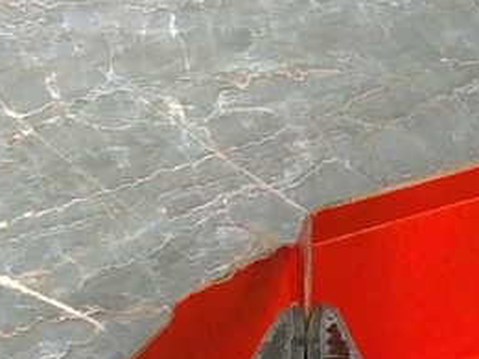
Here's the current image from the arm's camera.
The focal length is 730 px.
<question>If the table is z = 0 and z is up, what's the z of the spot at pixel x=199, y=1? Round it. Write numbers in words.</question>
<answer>Zero inches.</answer>
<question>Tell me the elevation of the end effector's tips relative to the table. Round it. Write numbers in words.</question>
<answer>Three inches.</answer>
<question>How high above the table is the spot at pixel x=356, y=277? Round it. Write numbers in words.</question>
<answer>Three inches.</answer>
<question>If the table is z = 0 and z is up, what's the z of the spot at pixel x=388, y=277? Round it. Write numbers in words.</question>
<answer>Three inches.</answer>
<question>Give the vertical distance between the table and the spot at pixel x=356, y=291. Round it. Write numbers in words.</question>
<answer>Three inches.</answer>
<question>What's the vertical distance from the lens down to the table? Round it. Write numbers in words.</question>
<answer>Nine inches.</answer>
